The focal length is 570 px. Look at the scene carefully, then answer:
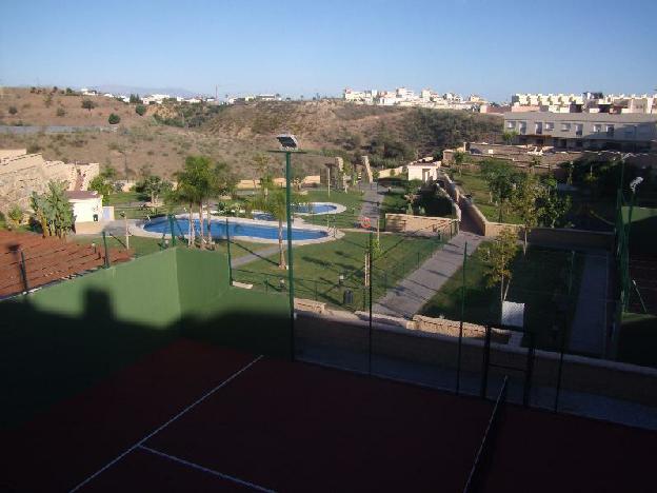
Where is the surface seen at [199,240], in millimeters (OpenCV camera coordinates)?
(-6808, -306, 30131)

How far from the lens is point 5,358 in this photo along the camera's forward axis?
35.5 ft

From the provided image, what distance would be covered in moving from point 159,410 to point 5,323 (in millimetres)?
3366

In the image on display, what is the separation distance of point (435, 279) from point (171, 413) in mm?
12886

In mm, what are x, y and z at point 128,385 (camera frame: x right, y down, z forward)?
(-4441, 3082, 12707)

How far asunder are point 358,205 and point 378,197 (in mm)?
4261

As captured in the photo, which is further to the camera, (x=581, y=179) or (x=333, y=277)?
(x=581, y=179)

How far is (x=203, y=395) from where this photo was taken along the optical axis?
12.2 meters

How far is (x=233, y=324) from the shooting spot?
47.4 ft

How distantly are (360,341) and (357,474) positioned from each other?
4633 mm

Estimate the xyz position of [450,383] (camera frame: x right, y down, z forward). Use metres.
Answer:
(2.66, 3.00, 12.46)

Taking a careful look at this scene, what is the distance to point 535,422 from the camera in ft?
35.9

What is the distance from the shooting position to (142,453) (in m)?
10.0

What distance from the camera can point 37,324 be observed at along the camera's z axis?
1145 centimetres

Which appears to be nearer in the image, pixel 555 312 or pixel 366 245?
pixel 555 312

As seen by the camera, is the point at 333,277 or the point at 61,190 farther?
the point at 61,190

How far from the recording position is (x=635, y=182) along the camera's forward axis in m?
21.0

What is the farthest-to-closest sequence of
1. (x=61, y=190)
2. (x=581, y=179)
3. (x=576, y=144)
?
(x=576, y=144)
(x=581, y=179)
(x=61, y=190)

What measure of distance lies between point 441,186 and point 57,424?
37.3 m

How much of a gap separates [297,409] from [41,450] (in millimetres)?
4711

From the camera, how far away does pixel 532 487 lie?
896 centimetres

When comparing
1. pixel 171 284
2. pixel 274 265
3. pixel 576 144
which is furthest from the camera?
pixel 576 144

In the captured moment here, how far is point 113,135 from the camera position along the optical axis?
60678 millimetres
